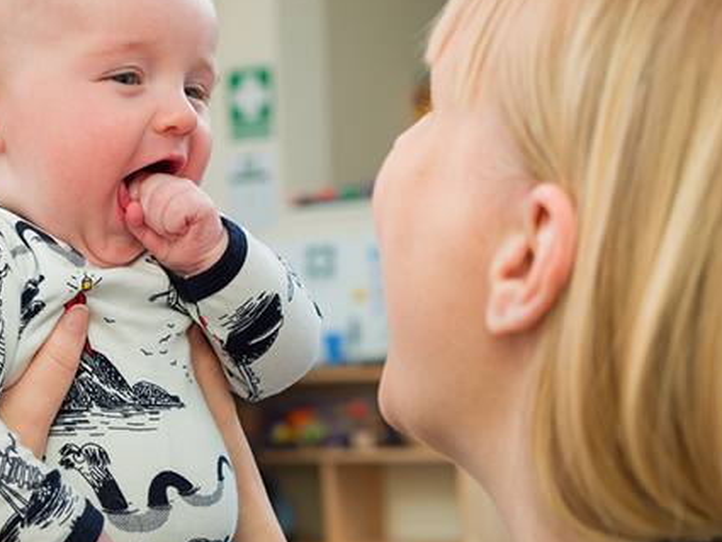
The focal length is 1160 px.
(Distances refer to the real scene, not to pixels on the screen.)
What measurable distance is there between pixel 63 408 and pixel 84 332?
0.21 feet

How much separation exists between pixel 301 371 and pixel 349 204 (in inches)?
187

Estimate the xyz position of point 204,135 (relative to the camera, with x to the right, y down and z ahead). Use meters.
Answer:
(-0.14, -0.12, 1.02)

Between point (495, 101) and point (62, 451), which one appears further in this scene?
point (62, 451)

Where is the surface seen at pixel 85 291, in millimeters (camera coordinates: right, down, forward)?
(-223, 17, 936)

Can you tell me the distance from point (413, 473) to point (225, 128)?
2109 mm

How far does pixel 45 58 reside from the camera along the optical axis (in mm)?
952

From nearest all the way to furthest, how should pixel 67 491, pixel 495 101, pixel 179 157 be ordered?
pixel 495 101
pixel 67 491
pixel 179 157

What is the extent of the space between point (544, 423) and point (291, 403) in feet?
16.9

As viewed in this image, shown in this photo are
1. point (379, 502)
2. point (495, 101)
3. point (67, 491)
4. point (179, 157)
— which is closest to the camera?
point (495, 101)

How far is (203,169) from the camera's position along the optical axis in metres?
1.04

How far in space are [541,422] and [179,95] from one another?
47 centimetres

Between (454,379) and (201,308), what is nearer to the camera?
(454,379)

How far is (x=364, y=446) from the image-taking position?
542 centimetres

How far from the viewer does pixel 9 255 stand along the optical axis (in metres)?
0.91

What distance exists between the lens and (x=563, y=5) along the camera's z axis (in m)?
0.67

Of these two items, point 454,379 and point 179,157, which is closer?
point 454,379

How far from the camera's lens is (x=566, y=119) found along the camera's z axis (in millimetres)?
645

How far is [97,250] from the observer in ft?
3.17

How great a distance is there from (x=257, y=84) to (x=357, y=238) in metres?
1.06

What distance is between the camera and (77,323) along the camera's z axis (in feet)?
2.99

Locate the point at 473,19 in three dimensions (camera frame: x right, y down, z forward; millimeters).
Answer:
(71, -159, 741)

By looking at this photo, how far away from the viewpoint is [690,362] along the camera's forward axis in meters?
0.60
